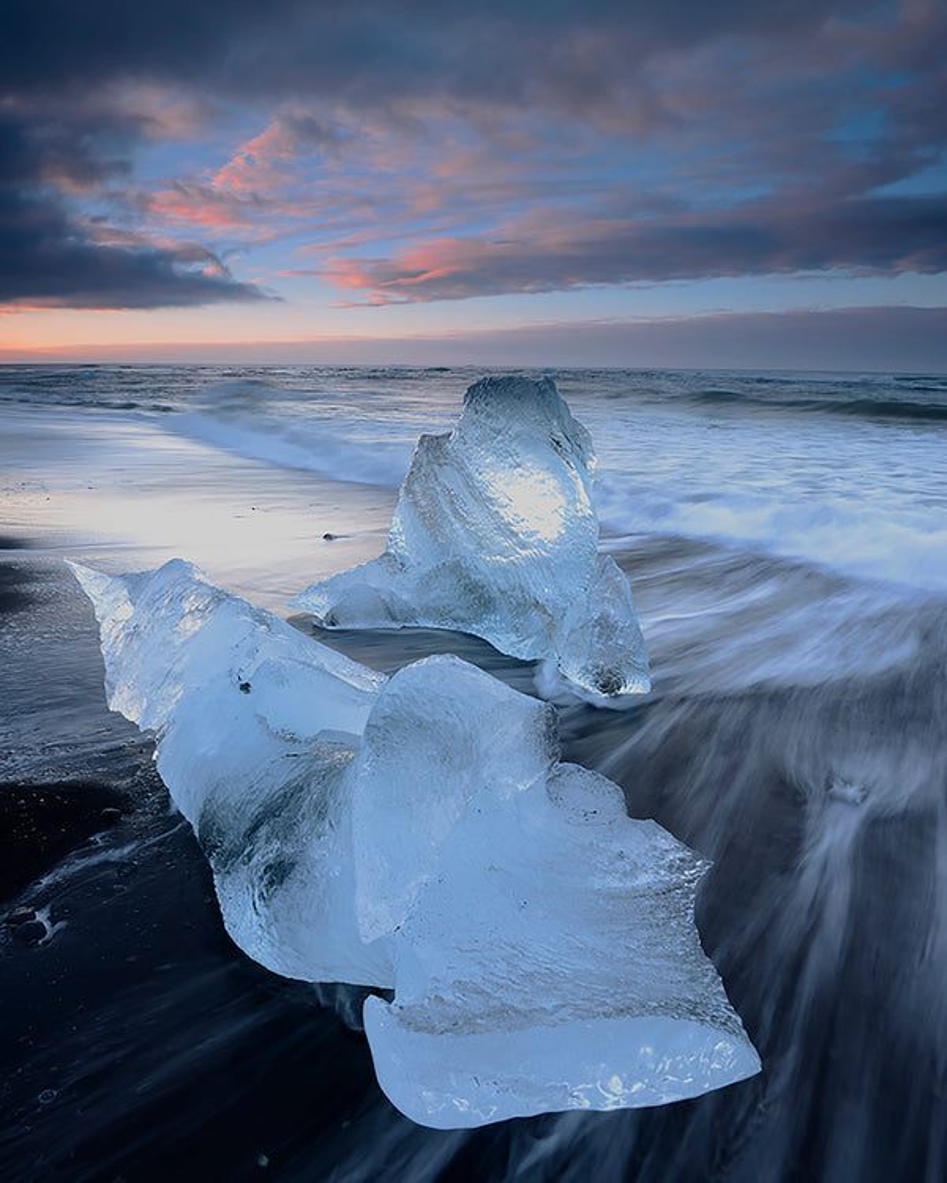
Need depth of the ice shard at (423, 858) from the camera. I need it in inches. Round it. Reply in plain English. Answer: Measured from the camera, the ice shard at (423, 858) is 36 inches away.
